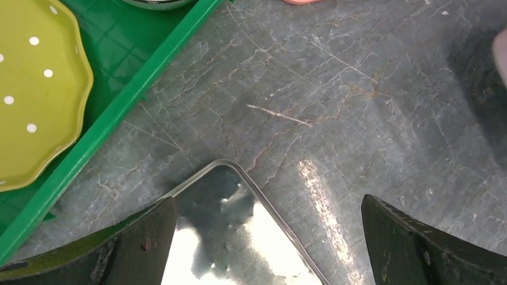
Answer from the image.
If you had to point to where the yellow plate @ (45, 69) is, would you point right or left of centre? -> left
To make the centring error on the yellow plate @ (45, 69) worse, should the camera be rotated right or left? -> right
